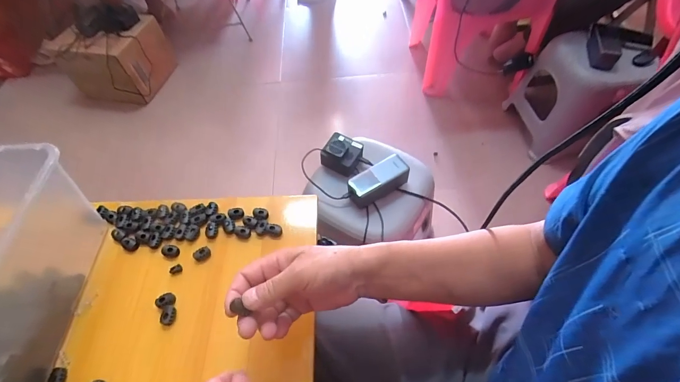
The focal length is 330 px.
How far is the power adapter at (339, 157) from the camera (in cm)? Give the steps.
Edge pixels: (323, 146), (359, 163)
Physical span: about 8.9 cm
Span in pixels = sqrt((359 - 323)^2 + (163 - 146)^2) = 40 px
Depth = focal length * physical span / span in pixels = 330 * 8.9 / 40 = 73.4 cm
